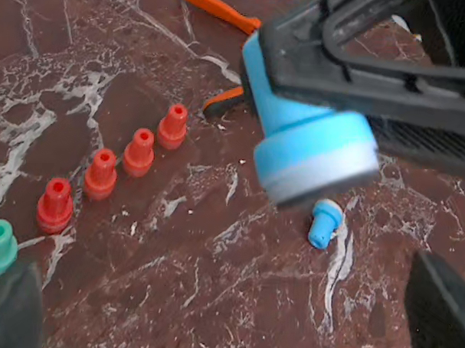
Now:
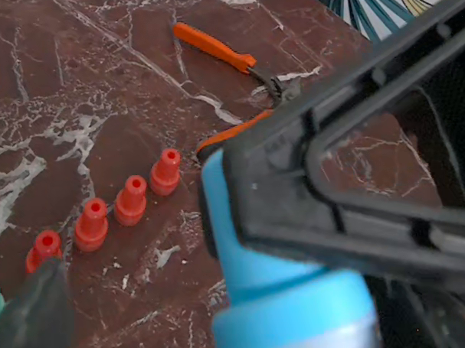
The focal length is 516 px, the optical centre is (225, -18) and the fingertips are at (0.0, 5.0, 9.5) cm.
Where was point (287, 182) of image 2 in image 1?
[308, 49]
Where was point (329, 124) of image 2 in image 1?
[340, 8]
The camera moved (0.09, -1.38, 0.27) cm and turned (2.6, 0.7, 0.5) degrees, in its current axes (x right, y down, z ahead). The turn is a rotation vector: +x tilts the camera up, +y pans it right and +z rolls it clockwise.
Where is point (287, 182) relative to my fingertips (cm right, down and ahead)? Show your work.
Match in image 1: (308, 49)
Lens distortion: small, but non-square pixels can throw off triangulation
Estimated depth: about 8.1 cm
Right of the camera: about 1.0 cm
Down from the camera: about 3.0 cm
Offset = (right, down, depth) - fingertips = (1.0, 3.0, 8.1) - (0.0, 5.0, 9.5) = (1.0, -2.0, -1.4) cm
Between the fingers? no
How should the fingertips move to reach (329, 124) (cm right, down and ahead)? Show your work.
Match in image 1: (340, 8)
Lens distortion: small, but non-square pixels can throw off triangulation
Estimated depth: about 8.8 cm
Right of the camera = (x - centre x) * depth / focal length = (329 - 225) * 8.8 / 516 = 1.8 cm
Down from the camera = (y - centre y) * depth / focal length = (124 - (-18)) * 8.8 / 516 = 2.4 cm
Offset = (right, down, depth) - fingertips = (1.8, 2.4, 8.8) - (0.0, 5.0, 9.5) = (1.8, -2.6, -0.7) cm
Between the fingers? no
